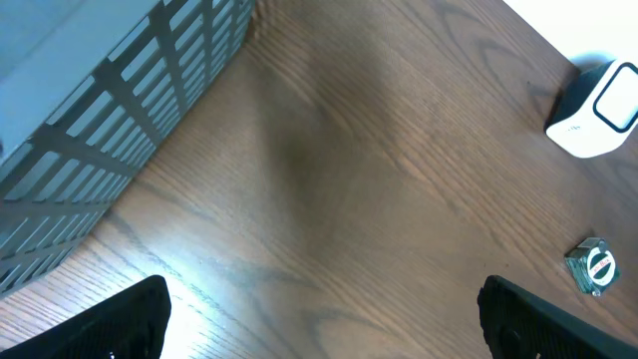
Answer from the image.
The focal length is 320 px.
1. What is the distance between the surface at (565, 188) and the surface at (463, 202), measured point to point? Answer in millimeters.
The surface at (463, 202) lies at a distance from the surface at (565, 188) of about 191 mm.
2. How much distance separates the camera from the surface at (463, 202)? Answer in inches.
The camera is separated from the surface at (463, 202) by 17.6 in.
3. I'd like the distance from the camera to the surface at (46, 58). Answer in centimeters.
The distance between the lens and the surface at (46, 58) is 12.9 cm.
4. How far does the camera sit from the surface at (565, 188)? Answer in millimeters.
From the viewpoint of this photo, the surface at (565, 188) is 498 mm away.
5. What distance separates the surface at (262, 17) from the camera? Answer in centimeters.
Along the camera's viewing axis, the surface at (262, 17) is 40.8 cm out.
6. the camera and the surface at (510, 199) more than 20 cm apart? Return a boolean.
true
